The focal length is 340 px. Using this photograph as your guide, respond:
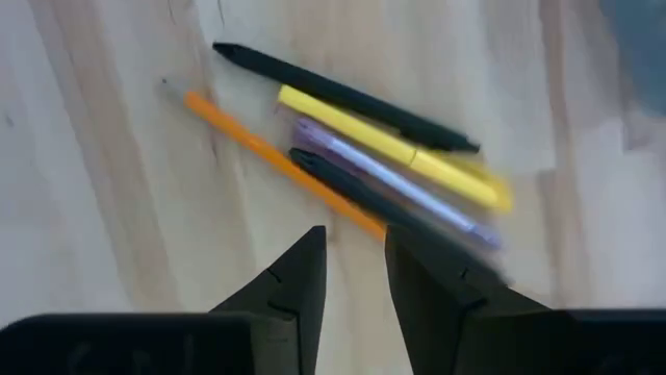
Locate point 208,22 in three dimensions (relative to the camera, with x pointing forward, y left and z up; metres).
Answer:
(0.166, 0.061, 0.082)

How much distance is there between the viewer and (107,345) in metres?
0.032

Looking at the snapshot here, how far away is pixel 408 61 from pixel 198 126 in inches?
4.50

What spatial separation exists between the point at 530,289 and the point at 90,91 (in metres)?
0.266

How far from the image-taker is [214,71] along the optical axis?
17.0 cm

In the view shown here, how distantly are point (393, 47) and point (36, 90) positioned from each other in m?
0.180

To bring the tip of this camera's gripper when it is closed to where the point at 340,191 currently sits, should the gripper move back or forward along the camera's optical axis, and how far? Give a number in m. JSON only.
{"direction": "forward", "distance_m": 0.071}

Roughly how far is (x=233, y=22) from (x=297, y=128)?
61mm

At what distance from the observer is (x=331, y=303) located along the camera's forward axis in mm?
190

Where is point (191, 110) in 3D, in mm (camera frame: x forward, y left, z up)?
(171, 71, 39)

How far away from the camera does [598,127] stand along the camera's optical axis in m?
0.193

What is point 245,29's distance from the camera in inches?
6.63

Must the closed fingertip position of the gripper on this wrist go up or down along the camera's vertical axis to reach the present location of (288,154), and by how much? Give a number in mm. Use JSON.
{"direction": "up", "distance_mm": 35}

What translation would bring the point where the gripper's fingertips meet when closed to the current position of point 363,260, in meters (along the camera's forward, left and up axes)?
(0.080, -0.008, -0.023)

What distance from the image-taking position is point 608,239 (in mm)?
202

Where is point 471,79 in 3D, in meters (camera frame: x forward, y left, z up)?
(0.182, -0.076, 0.058)

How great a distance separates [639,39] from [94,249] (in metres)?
0.322

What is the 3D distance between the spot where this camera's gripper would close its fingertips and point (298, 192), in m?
0.078

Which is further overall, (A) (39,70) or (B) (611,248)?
(B) (611,248)

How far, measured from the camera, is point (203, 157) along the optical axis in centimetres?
17.5

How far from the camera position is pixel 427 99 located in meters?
0.181

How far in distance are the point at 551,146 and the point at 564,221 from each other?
0.046 metres

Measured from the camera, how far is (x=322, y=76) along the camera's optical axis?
170 millimetres
